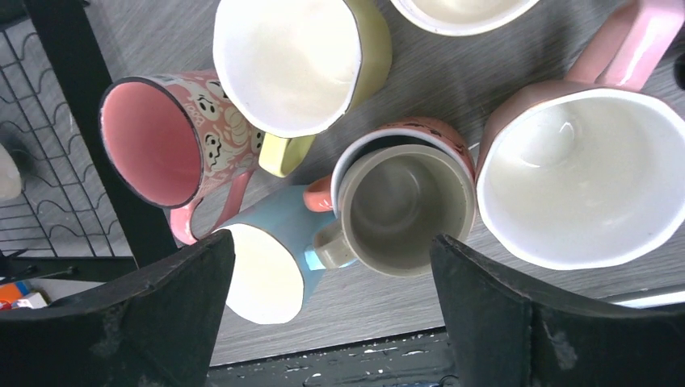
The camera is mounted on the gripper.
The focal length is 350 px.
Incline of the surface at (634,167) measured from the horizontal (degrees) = 90
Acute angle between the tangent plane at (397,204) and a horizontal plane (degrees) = 26
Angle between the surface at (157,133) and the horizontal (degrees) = 55
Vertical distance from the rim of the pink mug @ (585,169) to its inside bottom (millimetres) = 107
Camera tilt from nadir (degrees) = 30
